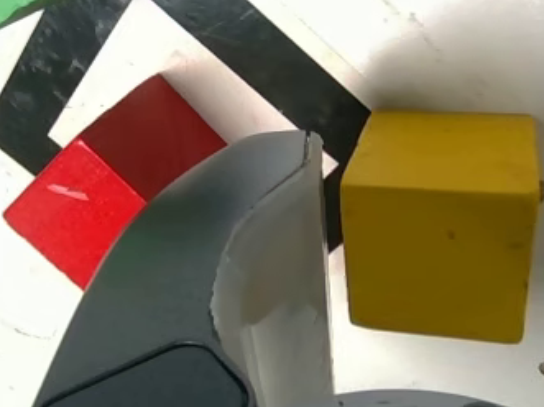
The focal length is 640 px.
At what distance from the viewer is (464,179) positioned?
12.9 centimetres

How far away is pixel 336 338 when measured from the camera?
214mm

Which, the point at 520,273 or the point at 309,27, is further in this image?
the point at 309,27

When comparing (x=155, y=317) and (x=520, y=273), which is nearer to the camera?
(x=155, y=317)

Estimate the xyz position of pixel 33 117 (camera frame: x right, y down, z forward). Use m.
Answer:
(-0.073, -0.027, 0.202)

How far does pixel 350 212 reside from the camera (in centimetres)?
13.6

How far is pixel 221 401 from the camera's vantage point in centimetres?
6.8

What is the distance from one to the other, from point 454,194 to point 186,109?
0.276 feet

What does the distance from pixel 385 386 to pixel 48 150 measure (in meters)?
0.136

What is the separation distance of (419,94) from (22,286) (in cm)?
17.0

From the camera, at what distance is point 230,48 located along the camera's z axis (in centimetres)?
16.9

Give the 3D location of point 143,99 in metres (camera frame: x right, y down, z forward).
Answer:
(-0.033, -0.027, 0.171)

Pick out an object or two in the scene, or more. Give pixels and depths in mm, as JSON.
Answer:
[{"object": "red cube", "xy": [109, 197], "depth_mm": 155}, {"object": "yellow cube", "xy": [439, 225], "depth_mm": 131}]

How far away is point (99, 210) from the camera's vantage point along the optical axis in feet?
0.520

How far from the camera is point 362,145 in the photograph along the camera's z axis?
0.148m

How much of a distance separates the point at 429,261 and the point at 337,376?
100mm

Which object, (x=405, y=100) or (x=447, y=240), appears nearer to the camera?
(x=447, y=240)

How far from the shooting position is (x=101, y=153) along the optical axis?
0.151 meters
